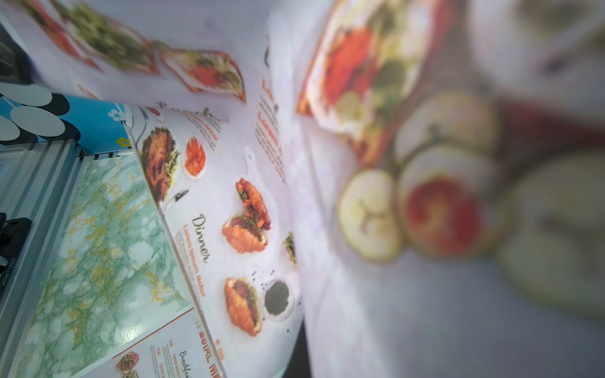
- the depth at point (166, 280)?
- 14.9 inches
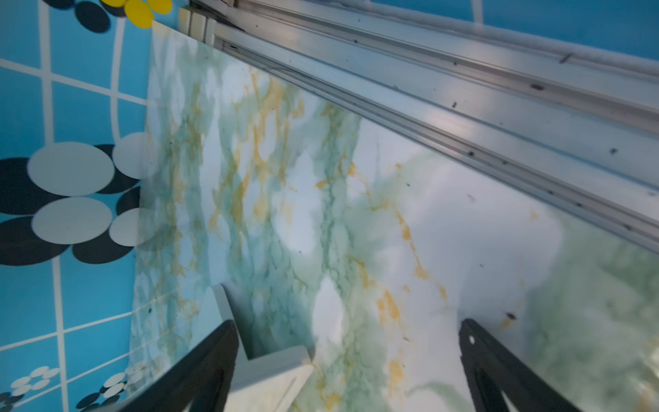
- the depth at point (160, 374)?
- 11.3 inches
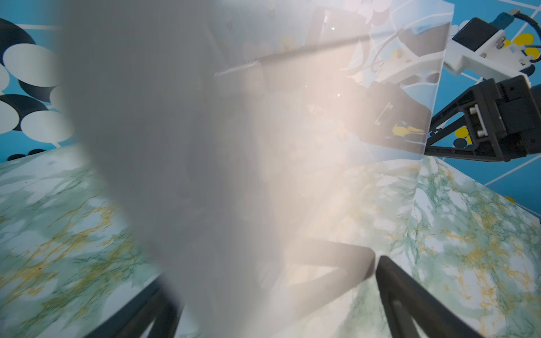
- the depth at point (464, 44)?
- 8.3 inches
